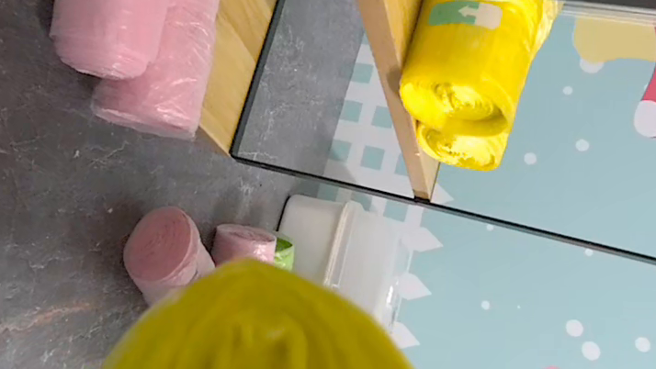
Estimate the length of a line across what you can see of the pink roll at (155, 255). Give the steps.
Actual size ~ 5.2 cm
Edges: (127, 272), (199, 231)
Size in pixels = sqrt((199 - 127)**2 + (272 - 231)**2) = 83 px
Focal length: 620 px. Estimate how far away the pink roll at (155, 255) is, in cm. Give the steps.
Depth = focal length * actual size / size in pixels = 620 * 5.2 / 83 = 38.8 cm
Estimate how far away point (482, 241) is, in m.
0.790
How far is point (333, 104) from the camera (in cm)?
79.1
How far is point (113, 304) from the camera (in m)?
0.412
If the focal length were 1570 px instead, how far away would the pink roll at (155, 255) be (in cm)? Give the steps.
Depth = focal length * actual size / size in pixels = 1570 * 5.2 / 83 = 98.4 cm
